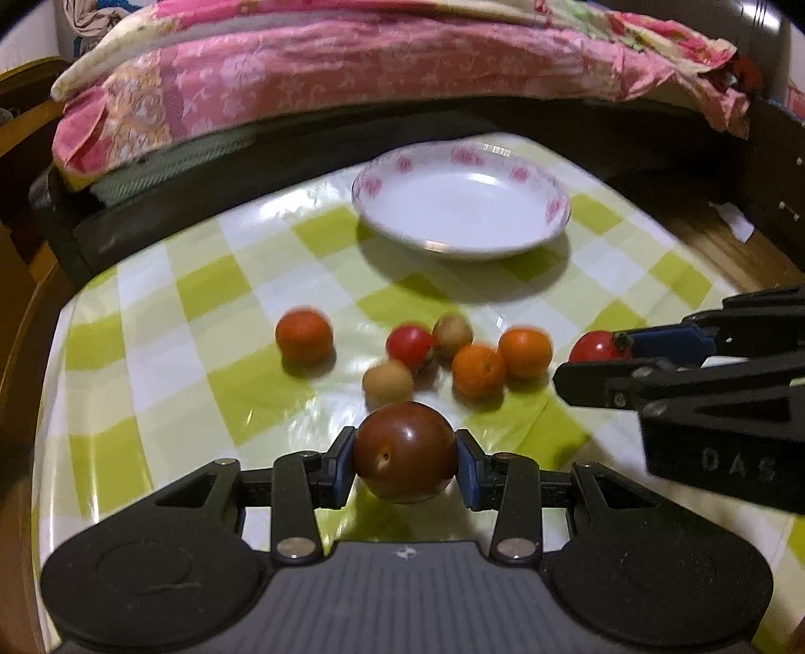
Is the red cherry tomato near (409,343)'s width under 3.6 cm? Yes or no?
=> yes
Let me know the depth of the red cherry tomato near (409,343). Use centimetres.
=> It's 20.2 cm away.
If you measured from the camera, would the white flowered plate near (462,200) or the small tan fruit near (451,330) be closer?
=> That would be the small tan fruit.
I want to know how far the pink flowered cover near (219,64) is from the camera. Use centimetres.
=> About 24.5 cm.
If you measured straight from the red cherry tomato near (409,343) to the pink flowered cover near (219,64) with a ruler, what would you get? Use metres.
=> Best guess: 0.324 m.
